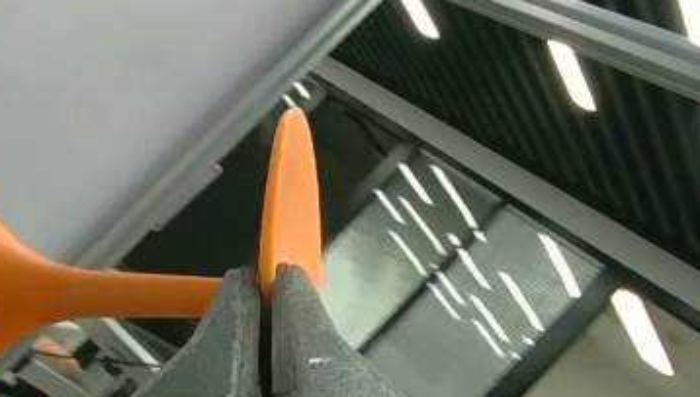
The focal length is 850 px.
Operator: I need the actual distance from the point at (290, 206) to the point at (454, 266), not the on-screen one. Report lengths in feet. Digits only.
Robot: 14.5
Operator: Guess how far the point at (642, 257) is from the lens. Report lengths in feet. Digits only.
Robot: 13.7
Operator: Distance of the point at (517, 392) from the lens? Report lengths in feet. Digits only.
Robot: 13.9
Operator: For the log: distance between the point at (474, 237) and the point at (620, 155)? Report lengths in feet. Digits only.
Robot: 3.5
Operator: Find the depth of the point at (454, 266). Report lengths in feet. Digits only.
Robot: 14.9
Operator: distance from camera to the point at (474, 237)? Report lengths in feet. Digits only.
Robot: 14.9
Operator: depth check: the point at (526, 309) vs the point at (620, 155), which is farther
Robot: point at (526, 309)
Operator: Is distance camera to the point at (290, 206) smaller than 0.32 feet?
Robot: No
